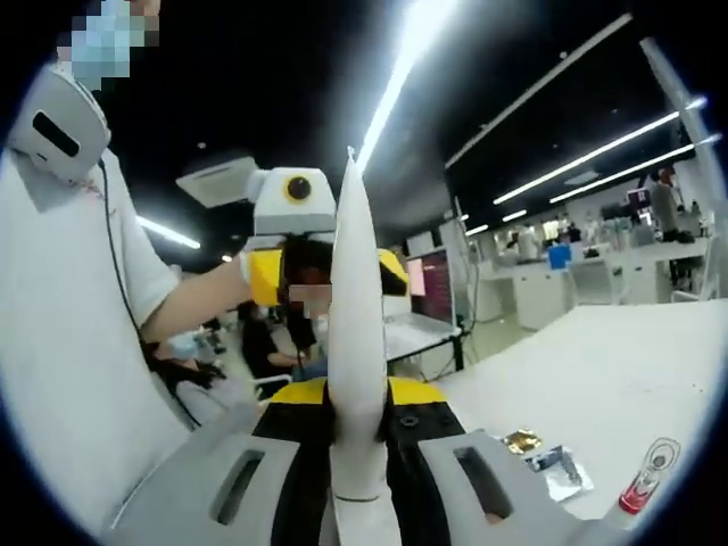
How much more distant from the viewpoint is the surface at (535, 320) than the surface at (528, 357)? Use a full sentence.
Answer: The offset in depth of the surface at (535, 320) relative to the surface at (528, 357) is 1.68 m.
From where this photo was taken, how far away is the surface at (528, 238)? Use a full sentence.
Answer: The range from the camera to the surface at (528, 238) is 3.80 m.
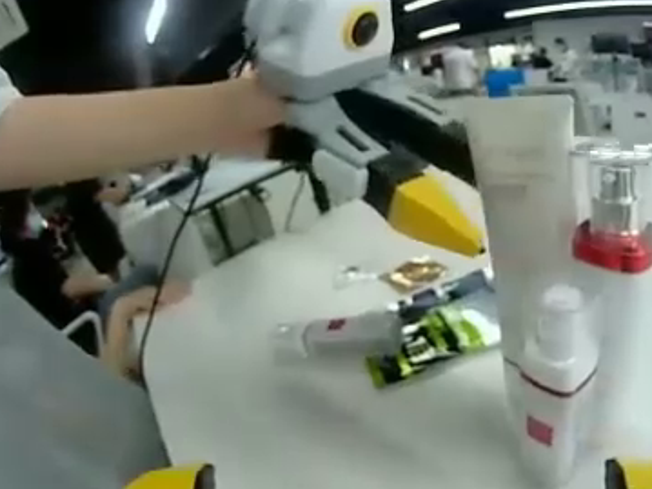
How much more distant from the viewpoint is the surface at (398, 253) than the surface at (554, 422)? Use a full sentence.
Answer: The offset in depth of the surface at (398, 253) relative to the surface at (554, 422) is 0.37 m.
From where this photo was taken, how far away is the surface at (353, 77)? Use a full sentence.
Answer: The range from the camera to the surface at (353, 77) is 0.22 m.
